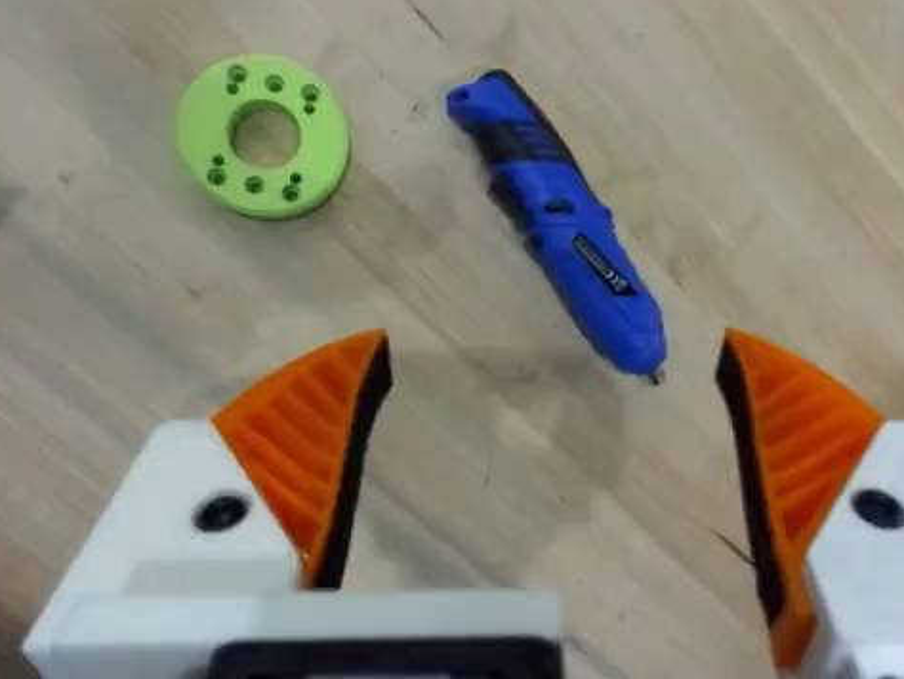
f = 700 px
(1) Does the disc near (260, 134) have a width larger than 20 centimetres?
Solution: nope
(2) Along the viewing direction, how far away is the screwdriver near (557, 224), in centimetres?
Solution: 40.4 centimetres
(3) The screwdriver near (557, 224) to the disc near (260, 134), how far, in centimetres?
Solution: 17.5 centimetres
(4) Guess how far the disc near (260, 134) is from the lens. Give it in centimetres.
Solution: 39.3 centimetres
